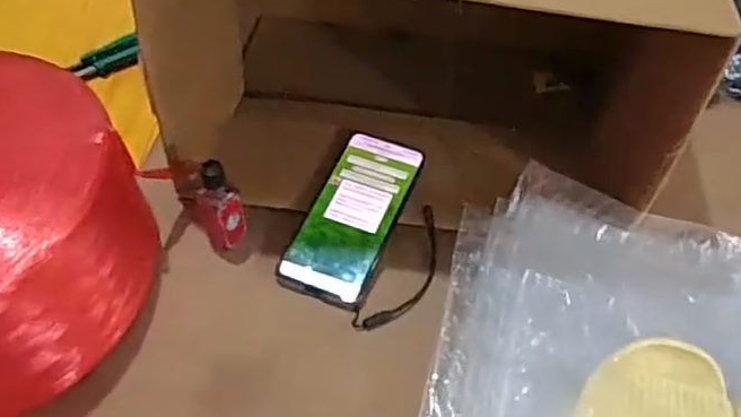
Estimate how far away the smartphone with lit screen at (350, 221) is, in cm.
60.1
